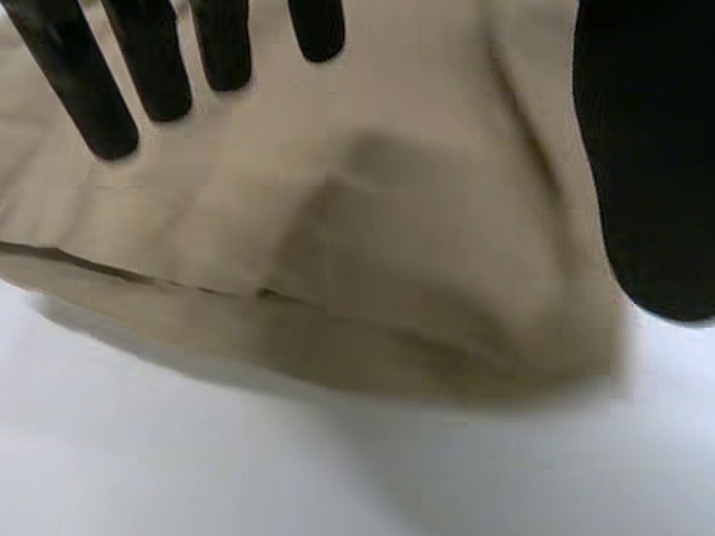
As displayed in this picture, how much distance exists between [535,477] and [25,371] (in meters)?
0.28

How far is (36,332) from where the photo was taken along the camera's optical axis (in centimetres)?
34.1

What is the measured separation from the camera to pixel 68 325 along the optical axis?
0.34m

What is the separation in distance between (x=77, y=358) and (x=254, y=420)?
0.406 feet

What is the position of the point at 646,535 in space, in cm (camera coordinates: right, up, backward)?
(10.3, -9.5, -21.1)

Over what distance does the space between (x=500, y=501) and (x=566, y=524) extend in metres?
0.03

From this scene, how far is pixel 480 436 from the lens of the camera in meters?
0.24

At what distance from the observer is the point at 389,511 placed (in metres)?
0.24

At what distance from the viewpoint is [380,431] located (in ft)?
0.84

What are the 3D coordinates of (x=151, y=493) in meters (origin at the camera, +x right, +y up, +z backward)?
(-0.099, -0.108, -0.273)

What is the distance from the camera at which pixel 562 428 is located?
0.23m

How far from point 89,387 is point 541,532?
0.778ft

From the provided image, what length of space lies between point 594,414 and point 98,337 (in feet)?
0.85

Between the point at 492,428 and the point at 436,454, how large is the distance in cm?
2.5

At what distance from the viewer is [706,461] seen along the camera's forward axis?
0.22 m

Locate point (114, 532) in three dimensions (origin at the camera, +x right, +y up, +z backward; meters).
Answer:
(-0.115, -0.126, -0.269)

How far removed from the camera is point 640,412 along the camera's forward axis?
23.0 cm

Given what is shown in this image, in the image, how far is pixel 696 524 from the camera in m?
0.21
